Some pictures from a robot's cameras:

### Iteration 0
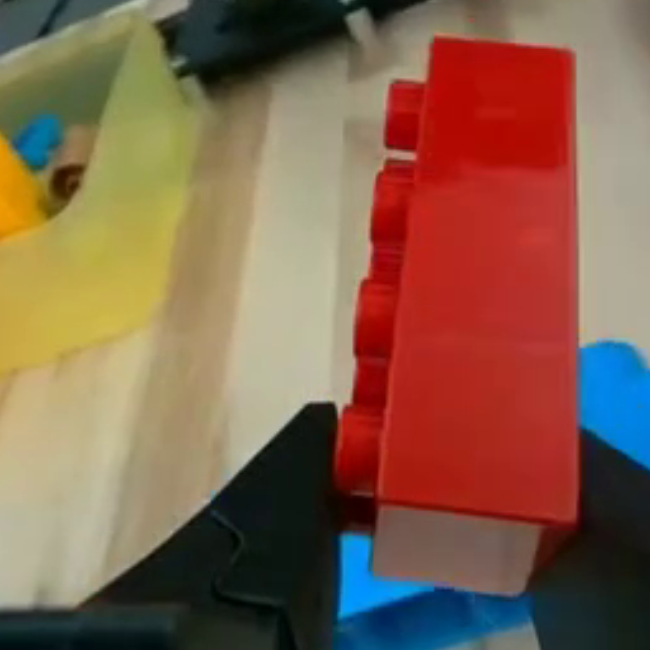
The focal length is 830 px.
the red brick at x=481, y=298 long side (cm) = 6.9

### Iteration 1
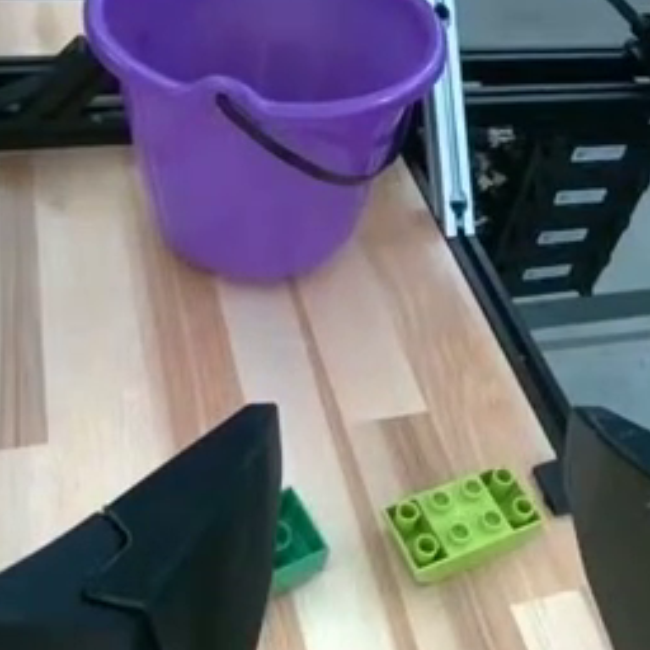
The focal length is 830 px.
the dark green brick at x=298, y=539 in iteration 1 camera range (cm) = 33.8
